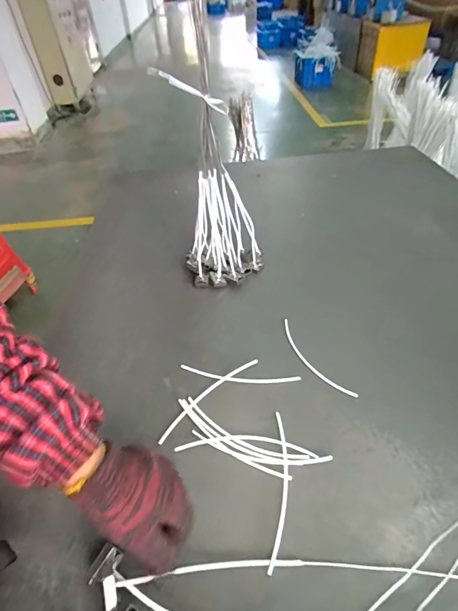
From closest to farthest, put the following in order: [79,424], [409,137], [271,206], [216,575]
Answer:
1. [79,424]
2. [216,575]
3. [271,206]
4. [409,137]

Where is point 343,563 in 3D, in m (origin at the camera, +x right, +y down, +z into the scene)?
(0.120, 0.273, 0.376)

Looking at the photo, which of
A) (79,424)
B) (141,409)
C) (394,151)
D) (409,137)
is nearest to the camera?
(79,424)

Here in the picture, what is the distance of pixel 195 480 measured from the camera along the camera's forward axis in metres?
0.440

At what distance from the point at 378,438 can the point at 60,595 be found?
0.407 m

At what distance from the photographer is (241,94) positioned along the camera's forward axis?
1776mm

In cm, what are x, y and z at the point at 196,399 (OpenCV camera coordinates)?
(-4.8, 13.8, 52.4)

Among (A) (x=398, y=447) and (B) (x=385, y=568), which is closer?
(B) (x=385, y=568)

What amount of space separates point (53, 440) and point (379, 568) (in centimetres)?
35.1

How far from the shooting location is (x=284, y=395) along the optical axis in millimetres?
526

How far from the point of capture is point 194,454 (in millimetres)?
464

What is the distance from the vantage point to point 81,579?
376mm

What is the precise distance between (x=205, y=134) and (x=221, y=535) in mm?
553

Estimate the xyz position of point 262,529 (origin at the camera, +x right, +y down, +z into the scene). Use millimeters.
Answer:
(37, 252, 401)

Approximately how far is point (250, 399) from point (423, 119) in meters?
2.121

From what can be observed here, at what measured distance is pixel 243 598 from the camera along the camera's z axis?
0.359 m

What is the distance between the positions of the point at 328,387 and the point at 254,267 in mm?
313

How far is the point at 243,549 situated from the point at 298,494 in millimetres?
87

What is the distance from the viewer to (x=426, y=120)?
193.2 centimetres

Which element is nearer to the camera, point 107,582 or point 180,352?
point 107,582

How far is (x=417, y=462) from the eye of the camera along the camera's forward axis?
0.449 meters

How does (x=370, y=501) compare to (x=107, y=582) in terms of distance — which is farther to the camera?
(x=370, y=501)

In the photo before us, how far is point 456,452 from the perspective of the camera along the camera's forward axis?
1.507ft
